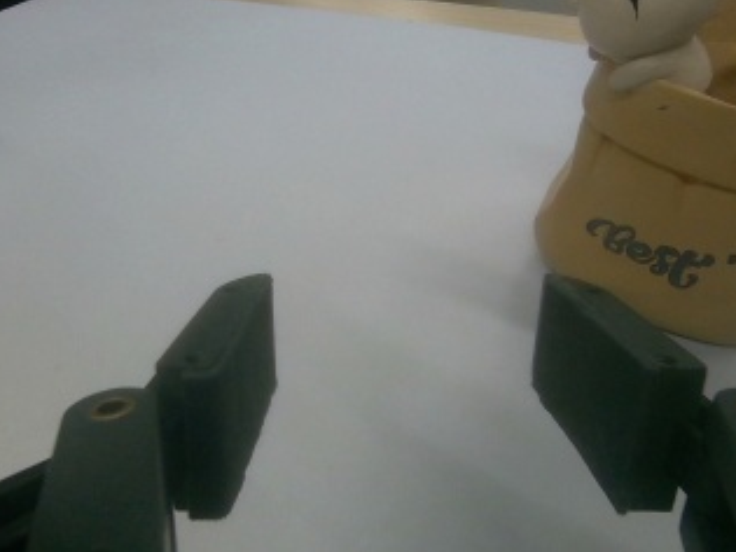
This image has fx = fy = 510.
the spot at <272, 410> depth (from camera)	159 mm
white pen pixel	not in frame
true distance the yellow holder seen at <704, 216> to the spot at <407, 87>	204 mm
